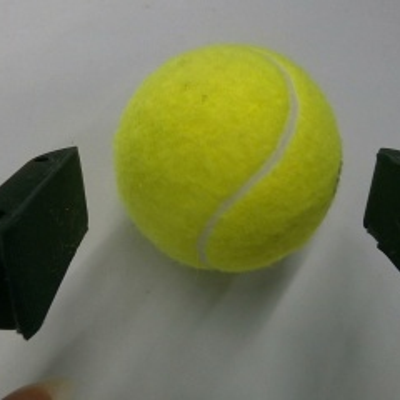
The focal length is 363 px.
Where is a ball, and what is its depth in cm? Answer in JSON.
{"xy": [229, 157], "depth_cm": 7.9}
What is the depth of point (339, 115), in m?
0.17
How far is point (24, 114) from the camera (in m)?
0.14
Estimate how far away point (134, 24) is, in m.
0.18
